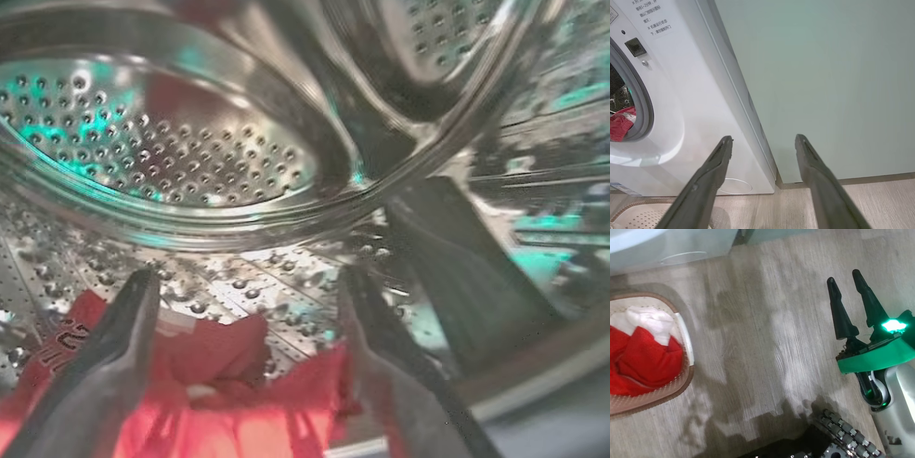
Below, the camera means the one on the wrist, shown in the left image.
camera to the spot at <186, 229> distance pls
In metres, please. Just the number. Answer: 0.422
I'd like the distance from the camera to the spot at <270, 172>. In metres, please. Just the number. Answer: 0.427
need distance the spot at <186, 229> to the spot at <176, 91>
In metres, please. Just the number. Answer: 0.124
Length of the straight line joining the spot at <219, 219> and the spot at <260, 109>? In metres, please. Just the number. Answer: 0.110
Checking: how far is the spot at <219, 219> from my camera right now? In metres, please. Just the number. Answer: 0.434
